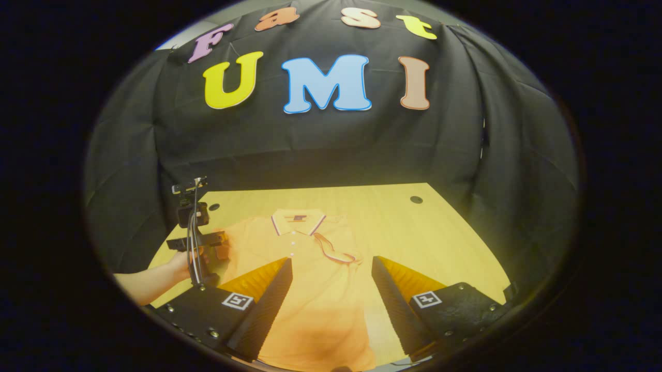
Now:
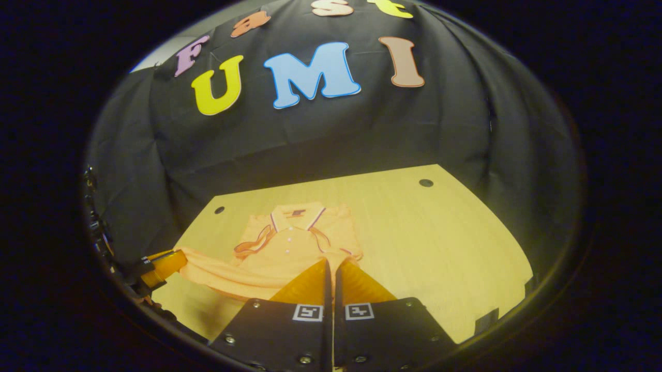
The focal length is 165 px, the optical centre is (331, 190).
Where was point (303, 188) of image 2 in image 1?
[301, 194]
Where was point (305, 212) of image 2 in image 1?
[307, 218]
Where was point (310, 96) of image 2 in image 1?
[322, 105]
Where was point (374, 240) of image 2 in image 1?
[371, 248]
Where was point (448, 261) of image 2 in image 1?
[434, 268]
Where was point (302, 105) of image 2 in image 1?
[312, 113]
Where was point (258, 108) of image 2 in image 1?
[268, 110]
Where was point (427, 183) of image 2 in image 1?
[417, 200]
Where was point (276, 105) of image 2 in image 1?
[286, 109]
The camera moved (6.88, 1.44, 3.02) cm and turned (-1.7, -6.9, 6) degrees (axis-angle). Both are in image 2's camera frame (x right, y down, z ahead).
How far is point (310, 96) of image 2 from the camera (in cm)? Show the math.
Match in image 1: (322, 105)
Lens distortion: too large to triangulate
Depth by eye ≈ 51.1 cm
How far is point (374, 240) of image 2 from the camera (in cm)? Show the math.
Match in image 1: (371, 248)
Lens distortion: too large to triangulate
Depth by eye ≈ 35.7 cm
